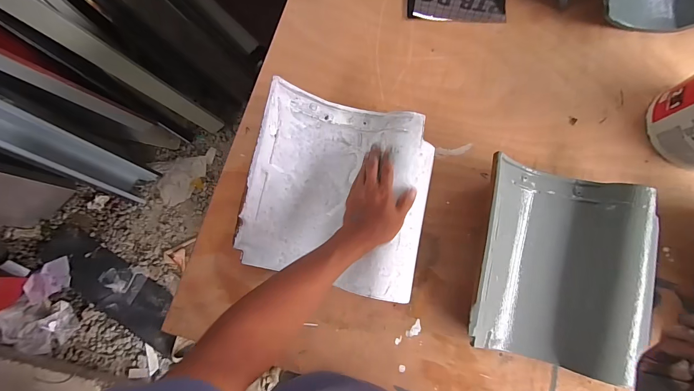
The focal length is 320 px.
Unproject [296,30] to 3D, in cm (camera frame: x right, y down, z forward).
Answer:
(-10.2, -33.4, 65.3)

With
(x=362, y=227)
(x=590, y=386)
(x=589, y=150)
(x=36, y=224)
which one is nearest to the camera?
(x=362, y=227)

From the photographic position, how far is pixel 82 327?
1295mm

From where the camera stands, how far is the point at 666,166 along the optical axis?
591mm

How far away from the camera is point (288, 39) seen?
64.7 cm

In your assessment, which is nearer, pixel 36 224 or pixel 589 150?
pixel 589 150

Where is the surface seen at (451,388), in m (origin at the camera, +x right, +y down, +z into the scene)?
(0.174, 0.321, 0.533)

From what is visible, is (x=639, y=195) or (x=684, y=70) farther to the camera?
(x=684, y=70)

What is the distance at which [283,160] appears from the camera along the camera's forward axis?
0.56m

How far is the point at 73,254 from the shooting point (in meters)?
1.33

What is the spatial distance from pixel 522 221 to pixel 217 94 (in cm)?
131.8

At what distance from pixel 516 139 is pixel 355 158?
0.30 meters

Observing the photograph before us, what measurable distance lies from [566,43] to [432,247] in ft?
1.62

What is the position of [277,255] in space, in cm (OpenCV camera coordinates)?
(-11.9, 10.3, 55.2)

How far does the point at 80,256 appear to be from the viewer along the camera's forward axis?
4.387 feet

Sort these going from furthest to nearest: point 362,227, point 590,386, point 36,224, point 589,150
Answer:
point 36,224
point 589,150
point 590,386
point 362,227

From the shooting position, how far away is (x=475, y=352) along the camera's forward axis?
1.785 ft

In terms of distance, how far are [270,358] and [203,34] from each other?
1353 mm

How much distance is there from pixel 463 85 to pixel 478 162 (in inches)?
6.35

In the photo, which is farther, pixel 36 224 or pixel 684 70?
pixel 36 224

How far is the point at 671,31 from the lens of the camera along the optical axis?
2.018 feet

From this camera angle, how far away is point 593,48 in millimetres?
636

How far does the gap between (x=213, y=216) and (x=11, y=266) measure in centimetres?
131.1
